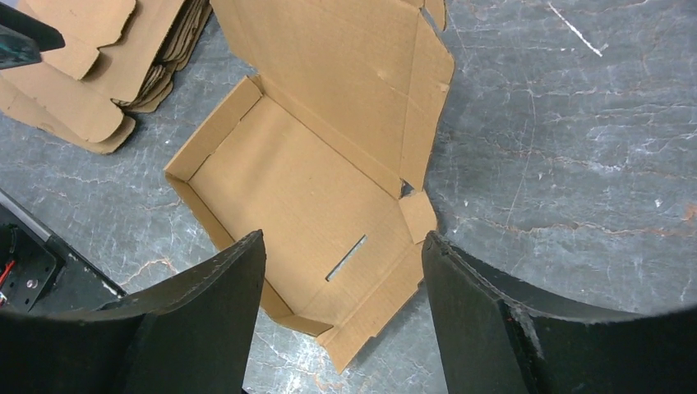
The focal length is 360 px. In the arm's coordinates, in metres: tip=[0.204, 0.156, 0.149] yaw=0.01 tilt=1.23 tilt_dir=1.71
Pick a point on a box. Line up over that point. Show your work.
Box: at (298, 160)
Where the gripper would land: (404, 272)
Gap right in the image ≈ -0.097 m
Gap up in the image ≈ 0.111 m
Image right, in the arm's axes = (cos(yaw), sin(yaw)) = (cos(0.01), sin(0.01)) = (1.000, 0.010)
Image up, in the arm's axes = (-sin(yaw), cos(yaw)) = (-0.010, 1.000)
Move = gap right × image right + gap up × image up = -0.097 × (1.000, 0.010) + 0.111 × (-0.010, 1.000) = (-0.098, 0.110) m
New position = tip + move = (0.204, 0.156) + (-0.098, 0.110) = (0.106, 0.266) m
Length of the move = √((-0.098)² + 0.110²) = 0.147 m
Lined up to begin with (within 0.02 m)? 0.147 ≥ 0.02, so no
